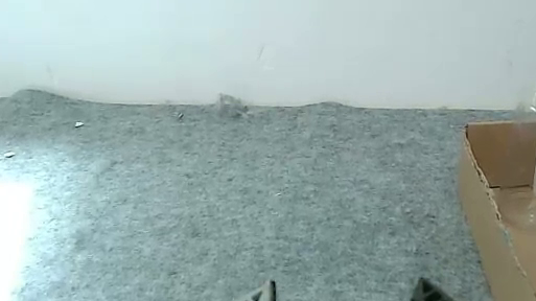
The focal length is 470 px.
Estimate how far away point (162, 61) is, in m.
0.59
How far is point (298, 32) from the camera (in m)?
0.54
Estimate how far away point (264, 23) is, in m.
0.54
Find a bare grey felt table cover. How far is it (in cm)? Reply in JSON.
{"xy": [202, 192], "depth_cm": 45.2}
